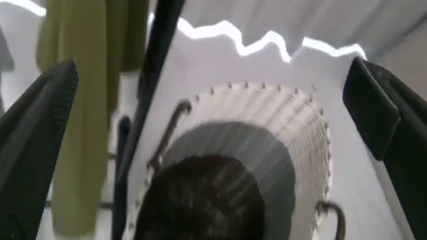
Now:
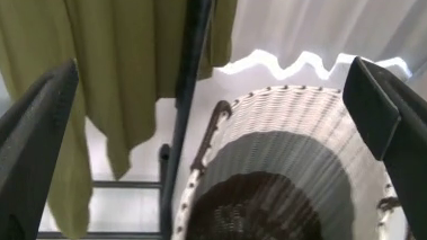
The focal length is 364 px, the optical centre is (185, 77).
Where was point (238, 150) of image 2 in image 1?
[195, 136]
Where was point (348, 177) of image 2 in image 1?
[294, 169]
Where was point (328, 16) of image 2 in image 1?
[298, 0]
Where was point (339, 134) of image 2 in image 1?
[291, 129]
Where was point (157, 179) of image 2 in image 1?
[114, 151]
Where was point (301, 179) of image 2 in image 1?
[252, 164]
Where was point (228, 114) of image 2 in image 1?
[188, 111]
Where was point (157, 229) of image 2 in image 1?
[111, 199]
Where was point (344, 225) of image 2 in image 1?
[284, 213]
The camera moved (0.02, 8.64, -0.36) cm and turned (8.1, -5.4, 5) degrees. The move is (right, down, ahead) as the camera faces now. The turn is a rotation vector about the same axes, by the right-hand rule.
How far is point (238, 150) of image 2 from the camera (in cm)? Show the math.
In image 1: (195, 136)
Lens distortion: small
Without the rotation = (195, 136) rotated by (-8.1, 5.4, -5) degrees = (238, 188)
Shift in y = 188 - 150 = 38 px
Pixels from centre = 188 - 77 = 111 px
Depth = (focal length · move down - pixels from centre · move ahead) / shift = (364 · 8.64 - 111 · (-0.36)) / 38 = (3144.96 - (-39.96)) / 38 = 3184.92 / 38 = 83.8 cm
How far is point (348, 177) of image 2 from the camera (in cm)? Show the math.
In image 1: (294, 169)
Lens distortion: small
Without the rotation = (294, 169) rotated by (-8.1, 5.4, -5) degrees = (350, 218)
Shift in y = 218 - 177 = 41 px
Pixels from centre = 218 - 77 = 141 px
Depth = (focal length · move down - pixels from centre · move ahead) / shift = (364 · 8.64 - 141 · (-0.36)) / 41 = (3144.96 - (-50.76)) / 41 = 3195.72 / 41 = 77.9 cm
